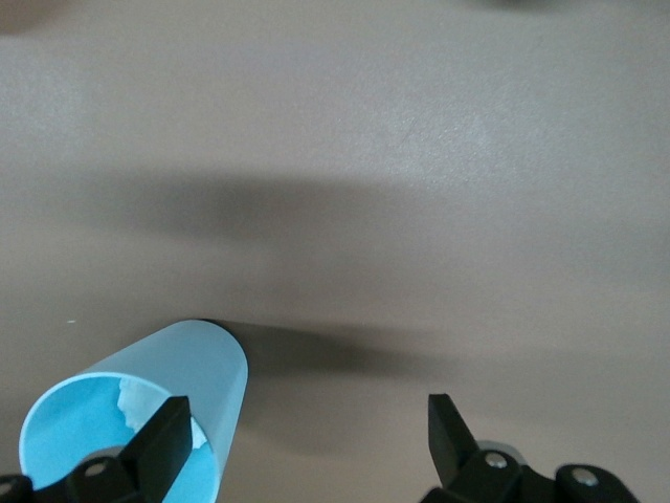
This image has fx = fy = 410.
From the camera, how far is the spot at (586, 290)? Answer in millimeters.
Estimated at 207 mm.

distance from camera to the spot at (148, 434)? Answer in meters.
It's about 0.121 m away.

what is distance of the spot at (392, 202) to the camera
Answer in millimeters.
That's 202 mm.

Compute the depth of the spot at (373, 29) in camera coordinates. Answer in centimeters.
The depth is 18.6 cm.

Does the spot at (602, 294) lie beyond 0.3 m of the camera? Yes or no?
No

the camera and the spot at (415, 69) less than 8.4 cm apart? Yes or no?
No

